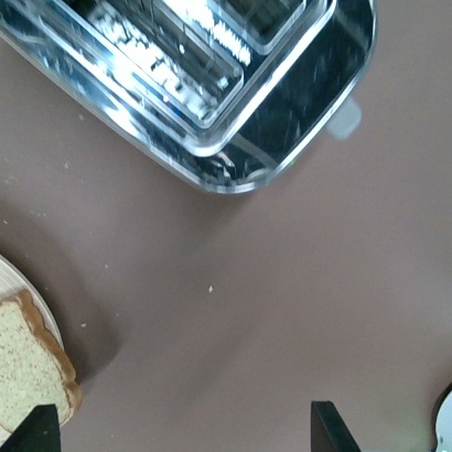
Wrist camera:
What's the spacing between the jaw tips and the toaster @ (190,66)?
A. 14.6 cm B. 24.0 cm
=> B
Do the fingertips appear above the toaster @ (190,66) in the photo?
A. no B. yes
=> A
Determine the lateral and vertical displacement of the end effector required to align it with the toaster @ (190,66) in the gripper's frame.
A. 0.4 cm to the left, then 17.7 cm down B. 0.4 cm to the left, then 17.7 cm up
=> B
